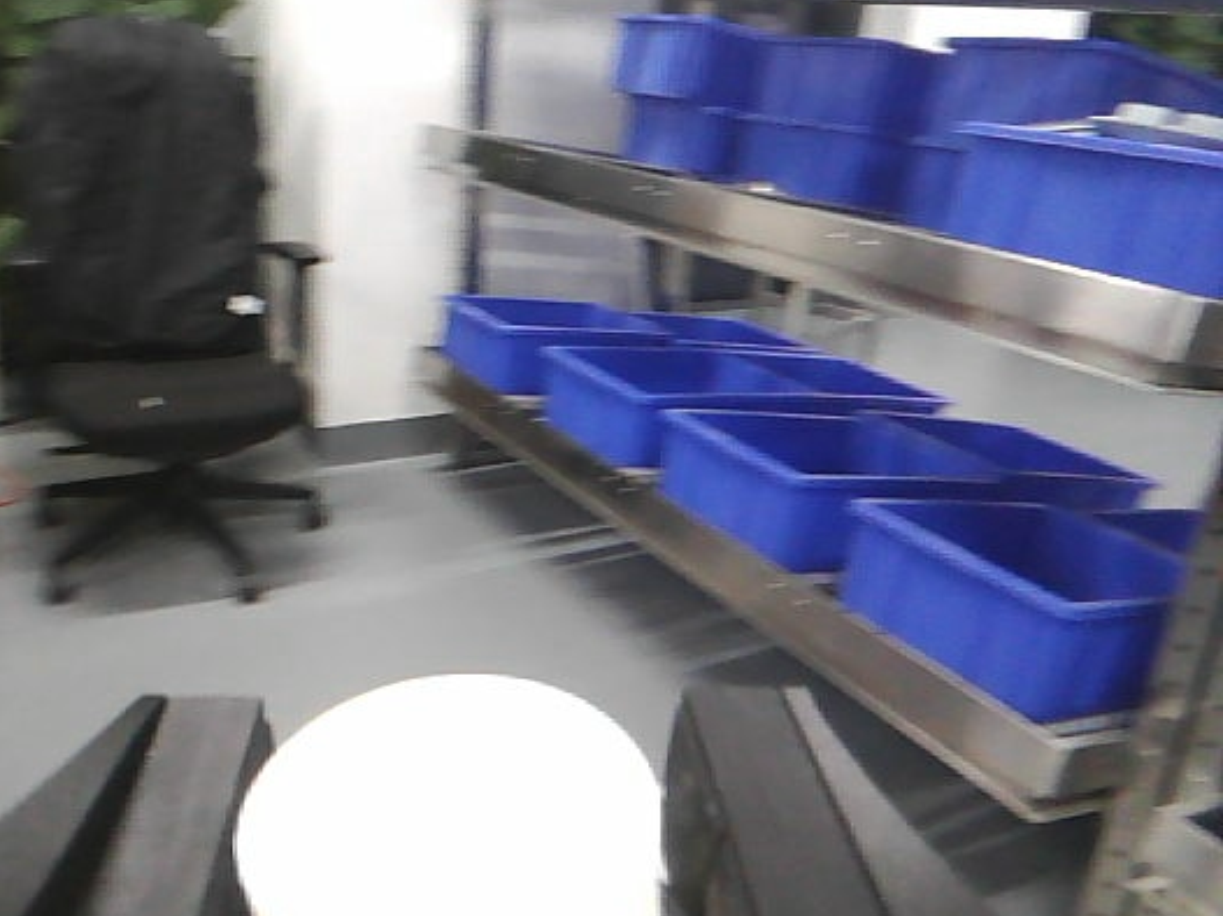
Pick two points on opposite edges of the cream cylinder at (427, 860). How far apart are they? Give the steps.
Physical size ≈ 3.4 cm
Edge pixels: (238, 860), (659, 860)
Size in pixels = 659 - 238 = 421 px
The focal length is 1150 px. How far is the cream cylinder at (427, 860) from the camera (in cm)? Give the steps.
Depth = focal length * physical size / size in pixels = 1150 * 3.4 / 421 = 9.3 cm
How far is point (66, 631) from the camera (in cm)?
223.5
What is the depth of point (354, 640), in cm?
224.3
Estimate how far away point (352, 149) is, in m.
2.815
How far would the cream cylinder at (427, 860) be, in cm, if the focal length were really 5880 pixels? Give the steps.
Depth = focal length * physical size / size in pixels = 5880 * 3.4 / 421 = 47.5 cm
